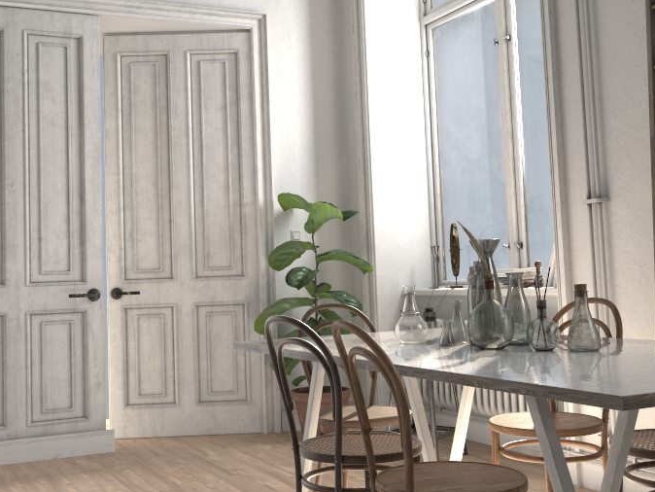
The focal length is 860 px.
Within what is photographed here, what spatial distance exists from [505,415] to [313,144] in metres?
3.08

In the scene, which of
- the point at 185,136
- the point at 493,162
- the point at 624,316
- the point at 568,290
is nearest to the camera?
the point at 624,316

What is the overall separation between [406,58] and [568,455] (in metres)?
3.07

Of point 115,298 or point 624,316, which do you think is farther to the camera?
point 115,298

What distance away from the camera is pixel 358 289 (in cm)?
620

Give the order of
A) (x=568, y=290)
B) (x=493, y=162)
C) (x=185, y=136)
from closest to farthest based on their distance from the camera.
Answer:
(x=568, y=290), (x=493, y=162), (x=185, y=136)

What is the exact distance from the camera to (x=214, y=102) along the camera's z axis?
6023 millimetres

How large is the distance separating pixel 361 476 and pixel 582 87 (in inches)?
88.9

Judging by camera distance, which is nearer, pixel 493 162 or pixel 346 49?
pixel 493 162

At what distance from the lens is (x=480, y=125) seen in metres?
5.72

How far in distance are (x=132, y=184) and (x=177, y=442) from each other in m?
1.78

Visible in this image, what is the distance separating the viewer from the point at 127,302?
233 inches

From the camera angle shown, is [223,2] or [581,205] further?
[223,2]

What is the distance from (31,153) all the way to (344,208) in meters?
2.23

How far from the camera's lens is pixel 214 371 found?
19.5ft

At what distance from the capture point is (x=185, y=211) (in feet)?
19.6

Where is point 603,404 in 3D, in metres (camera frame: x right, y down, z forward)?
(0.57, 0.33, 1.83)

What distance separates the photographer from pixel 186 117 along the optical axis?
599cm

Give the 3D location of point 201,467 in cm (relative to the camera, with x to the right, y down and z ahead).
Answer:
(-71, 125, 491)

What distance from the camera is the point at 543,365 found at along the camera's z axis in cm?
241

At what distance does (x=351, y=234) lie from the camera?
20.6ft

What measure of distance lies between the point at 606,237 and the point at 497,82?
181cm

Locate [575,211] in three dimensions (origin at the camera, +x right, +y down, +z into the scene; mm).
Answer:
(1209, -170, 4254)
